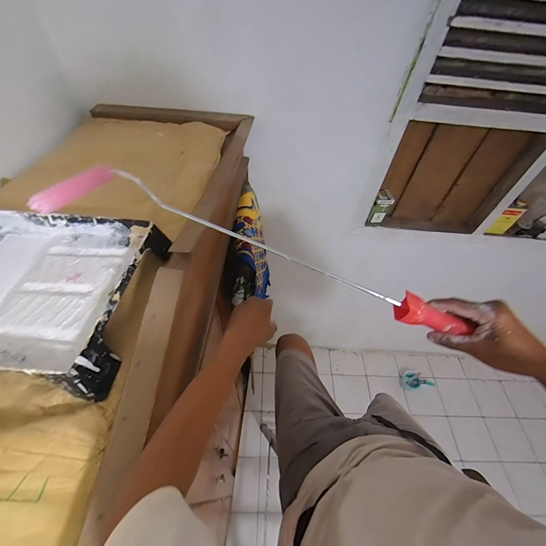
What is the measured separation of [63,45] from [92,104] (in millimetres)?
160

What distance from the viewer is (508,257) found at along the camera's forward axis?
1.386 metres

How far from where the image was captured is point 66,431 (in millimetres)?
347

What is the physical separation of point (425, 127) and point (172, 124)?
3.006 ft

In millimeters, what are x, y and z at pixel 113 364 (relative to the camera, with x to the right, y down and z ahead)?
(-235, 135, 399)

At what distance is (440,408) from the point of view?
2196mm

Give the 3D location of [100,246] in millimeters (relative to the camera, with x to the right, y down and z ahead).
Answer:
(-332, -51, 521)

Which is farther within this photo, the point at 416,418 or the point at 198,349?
the point at 416,418

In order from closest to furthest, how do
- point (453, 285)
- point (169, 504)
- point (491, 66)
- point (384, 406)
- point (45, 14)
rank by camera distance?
point (169, 504) → point (384, 406) → point (45, 14) → point (491, 66) → point (453, 285)

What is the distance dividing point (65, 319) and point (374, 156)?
113.9cm

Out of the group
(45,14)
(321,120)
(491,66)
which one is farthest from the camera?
(321,120)

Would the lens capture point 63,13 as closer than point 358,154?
Yes

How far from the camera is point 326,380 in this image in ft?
7.871

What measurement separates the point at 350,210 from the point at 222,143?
756 mm

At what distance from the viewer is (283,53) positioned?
3.441 feet

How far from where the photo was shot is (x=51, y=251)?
1.718 ft

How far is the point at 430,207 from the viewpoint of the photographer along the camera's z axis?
4.404 ft

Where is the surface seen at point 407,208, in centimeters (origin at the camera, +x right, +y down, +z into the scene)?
(67.0, -32.2, 134.3)

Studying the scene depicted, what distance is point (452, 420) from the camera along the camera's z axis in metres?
2.173

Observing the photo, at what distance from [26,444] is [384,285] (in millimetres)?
1670

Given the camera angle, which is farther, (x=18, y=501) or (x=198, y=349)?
(x=198, y=349)

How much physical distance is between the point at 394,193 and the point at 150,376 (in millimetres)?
1287

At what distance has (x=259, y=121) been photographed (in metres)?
1.312
